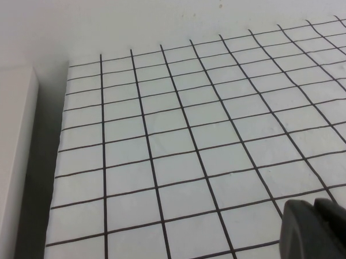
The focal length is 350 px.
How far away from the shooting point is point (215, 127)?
42.4 centimetres

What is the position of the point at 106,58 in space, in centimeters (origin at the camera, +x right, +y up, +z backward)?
(-11.4, 12.2, -60.1)

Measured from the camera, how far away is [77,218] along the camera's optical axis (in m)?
0.335

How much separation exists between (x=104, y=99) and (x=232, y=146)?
20.7 centimetres

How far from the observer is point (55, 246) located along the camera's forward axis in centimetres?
31.2

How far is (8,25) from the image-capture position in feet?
1.822

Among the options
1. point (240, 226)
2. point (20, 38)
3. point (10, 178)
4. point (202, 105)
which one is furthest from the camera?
point (20, 38)

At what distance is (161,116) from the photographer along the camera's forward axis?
1.483 feet

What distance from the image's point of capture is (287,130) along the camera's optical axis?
0.406 meters

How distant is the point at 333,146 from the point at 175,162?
17.1 cm

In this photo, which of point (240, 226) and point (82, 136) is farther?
point (82, 136)

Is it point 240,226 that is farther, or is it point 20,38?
point 20,38

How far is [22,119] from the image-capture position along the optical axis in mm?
478

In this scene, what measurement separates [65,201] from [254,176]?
0.195 meters

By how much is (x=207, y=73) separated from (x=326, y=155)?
221 mm

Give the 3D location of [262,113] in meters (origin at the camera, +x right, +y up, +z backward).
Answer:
(0.112, 0.020, -0.435)

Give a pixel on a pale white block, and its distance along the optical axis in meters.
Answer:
(10, 160), 0.412 meters

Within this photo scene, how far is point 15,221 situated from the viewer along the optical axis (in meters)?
0.366
